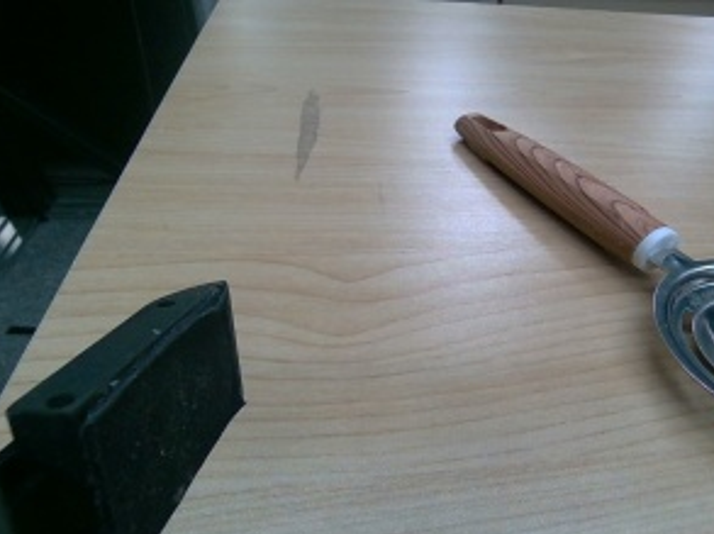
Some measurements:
The nearer to the camera, of the metal scoop at [710, 296] and the handle, is the metal scoop.
A gripper closing on the handle needs an opening of about 0.020 metres.
The Euclidean distance from the metal scoop at [710, 296] to the handle at [581, 198] measures 0.058 metres.
